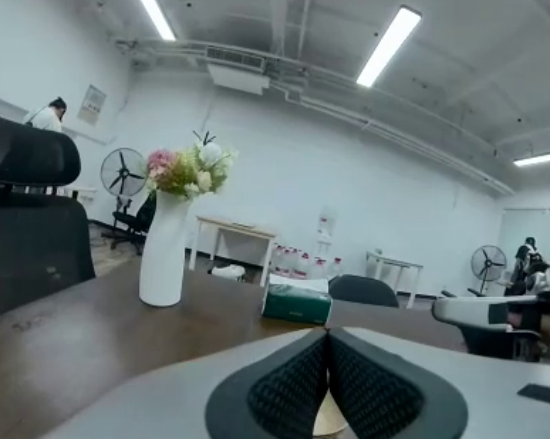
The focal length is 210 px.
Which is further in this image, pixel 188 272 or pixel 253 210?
pixel 253 210

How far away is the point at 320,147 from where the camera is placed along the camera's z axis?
126.82 inches

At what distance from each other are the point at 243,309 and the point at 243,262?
9.264 ft

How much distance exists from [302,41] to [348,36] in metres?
0.614

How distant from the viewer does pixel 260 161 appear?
3.241 meters

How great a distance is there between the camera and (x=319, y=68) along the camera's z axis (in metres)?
2.275

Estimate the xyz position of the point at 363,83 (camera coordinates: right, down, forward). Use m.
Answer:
(0.944, -1.588, 2.088)

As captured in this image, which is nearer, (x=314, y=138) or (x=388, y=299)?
(x=388, y=299)

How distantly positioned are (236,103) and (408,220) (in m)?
3.441

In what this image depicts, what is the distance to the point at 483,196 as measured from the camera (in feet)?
10.214

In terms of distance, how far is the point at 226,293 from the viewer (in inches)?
22.41

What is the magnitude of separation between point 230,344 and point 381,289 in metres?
0.854

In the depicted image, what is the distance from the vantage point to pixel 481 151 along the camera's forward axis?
9.501 feet

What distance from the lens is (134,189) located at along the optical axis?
314.9 centimetres

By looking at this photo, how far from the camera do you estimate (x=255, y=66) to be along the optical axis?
254.3 centimetres

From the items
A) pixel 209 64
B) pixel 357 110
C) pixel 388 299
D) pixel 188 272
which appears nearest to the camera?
pixel 188 272

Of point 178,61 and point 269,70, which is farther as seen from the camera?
point 178,61

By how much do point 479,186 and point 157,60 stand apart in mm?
6479

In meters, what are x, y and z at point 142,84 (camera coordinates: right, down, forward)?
(-2.384, -2.305, 3.257)

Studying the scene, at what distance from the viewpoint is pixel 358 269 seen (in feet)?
10.314

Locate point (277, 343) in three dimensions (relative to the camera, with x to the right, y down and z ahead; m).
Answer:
(0.000, 0.056, 0.090)

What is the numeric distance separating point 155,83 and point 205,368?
4.487m

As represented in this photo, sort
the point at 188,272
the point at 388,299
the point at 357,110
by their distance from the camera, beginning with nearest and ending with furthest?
1. the point at 188,272
2. the point at 388,299
3. the point at 357,110
